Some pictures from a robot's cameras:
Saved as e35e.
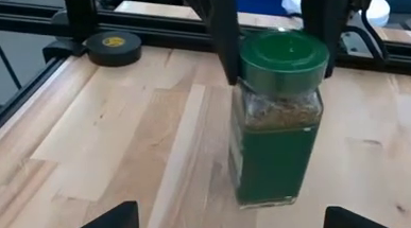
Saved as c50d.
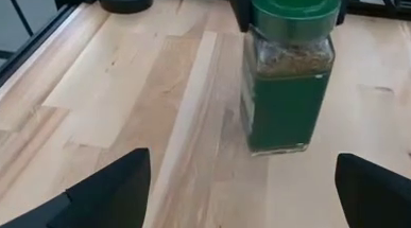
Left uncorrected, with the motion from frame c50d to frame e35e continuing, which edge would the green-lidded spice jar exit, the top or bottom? Bottom
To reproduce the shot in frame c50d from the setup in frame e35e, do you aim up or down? Down
